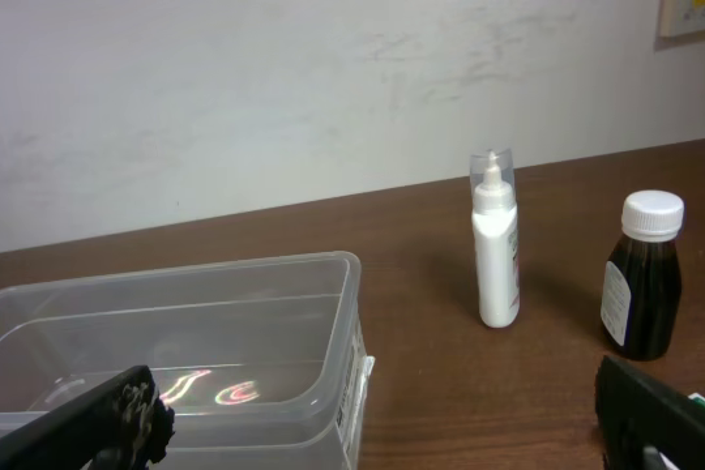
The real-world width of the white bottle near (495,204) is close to 2.9cm.
